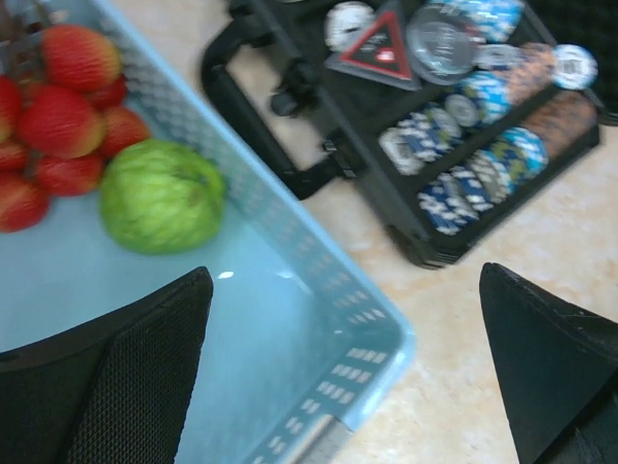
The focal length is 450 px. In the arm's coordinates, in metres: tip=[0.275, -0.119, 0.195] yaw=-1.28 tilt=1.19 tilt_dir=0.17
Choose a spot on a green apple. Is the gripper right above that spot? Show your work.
Green apple: pixel (164, 186)
Spot straight below the gripper: (274, 318)
Gap right in the picture ~ -0.075 m
Gap up in the picture ~ 0.064 m
Picture right, in the arm's axes = (cos(yaw), sin(yaw)) = (cos(-1.28), sin(-1.28)) = (0.287, -0.958)
Picture up, in the arm's axes = (-sin(yaw), cos(yaw)) = (0.958, 0.287)
Move = gap right * picture right + gap up * picture up = -0.075 * (0.287, -0.958) + 0.064 * (0.958, 0.287) = (0.040, 0.090) m
Goal = tip + move = (0.275, -0.119) + (0.040, 0.090) = (0.315, -0.029) m
Length of the move = sqrt(0.040**2 + 0.090**2) = 0.098 m
Lined up (within 0.02 m)? 0.098 >= 0.02, so no
